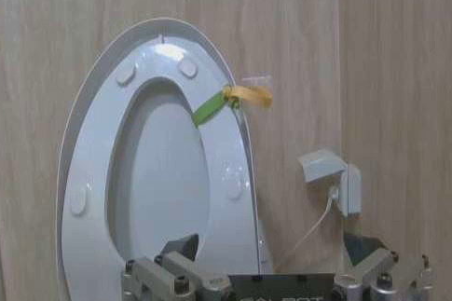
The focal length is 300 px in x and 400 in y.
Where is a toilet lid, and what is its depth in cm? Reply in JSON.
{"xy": [147, 180], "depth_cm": 63.3}
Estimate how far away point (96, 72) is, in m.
0.613
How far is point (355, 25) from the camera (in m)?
0.795
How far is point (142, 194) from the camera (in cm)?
63.1
